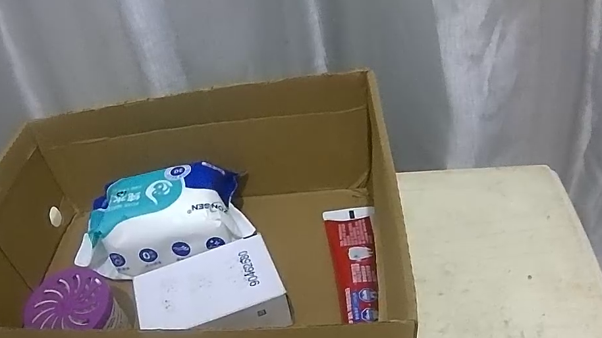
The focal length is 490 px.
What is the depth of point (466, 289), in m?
0.320
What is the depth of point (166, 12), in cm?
43.0
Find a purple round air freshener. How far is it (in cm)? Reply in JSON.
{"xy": [74, 298], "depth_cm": 31.3}
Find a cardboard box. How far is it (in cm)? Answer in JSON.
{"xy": [308, 138], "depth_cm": 37.7}
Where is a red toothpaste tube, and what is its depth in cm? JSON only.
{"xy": [348, 227], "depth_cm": 36.2}
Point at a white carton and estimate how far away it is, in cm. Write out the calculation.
Location: (231, 287)
Edge pixels: (137, 316), (279, 278)
Size in the image = sqrt((279 - 137)^2 + (316 - 278)^2) = 147 px
Actual size ≈ 9.4 cm
Distance from the camera = focal length * actual size / size in the image = 490 * 9.4 / 147 = 31.3 cm
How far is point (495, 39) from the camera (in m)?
0.422
